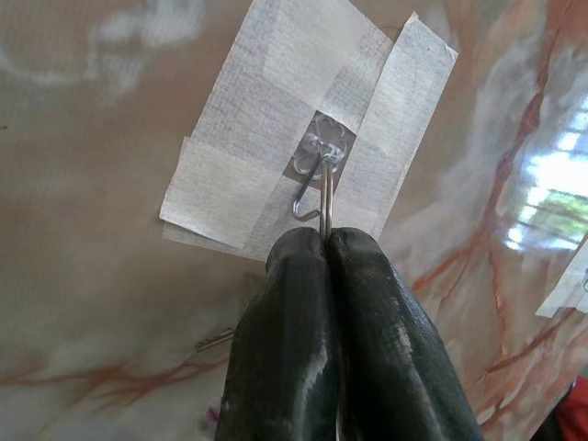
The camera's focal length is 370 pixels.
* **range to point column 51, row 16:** 0.08 m
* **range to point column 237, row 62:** 0.10 m
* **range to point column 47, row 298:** 0.09 m
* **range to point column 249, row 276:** 0.13 m
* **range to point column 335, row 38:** 0.11 m
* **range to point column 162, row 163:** 0.10 m
